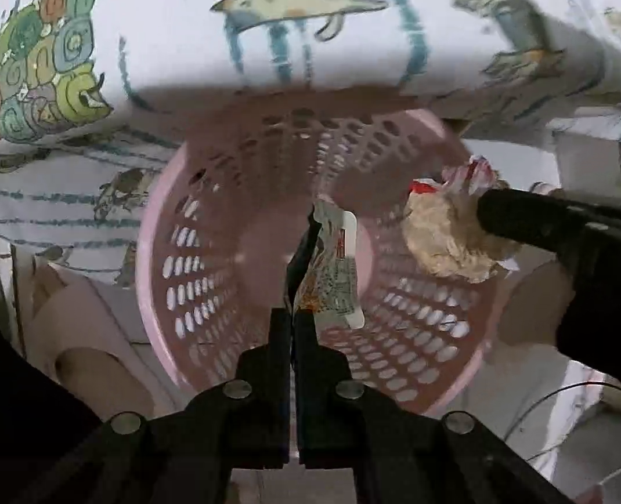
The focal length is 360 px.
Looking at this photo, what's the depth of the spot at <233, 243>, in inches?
15 in.
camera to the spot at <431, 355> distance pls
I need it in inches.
10 in.
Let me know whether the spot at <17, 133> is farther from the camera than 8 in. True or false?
False.
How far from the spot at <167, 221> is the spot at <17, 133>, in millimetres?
129 mm.
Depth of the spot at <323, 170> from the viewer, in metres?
0.36 m.
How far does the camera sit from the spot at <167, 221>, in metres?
0.21 m.
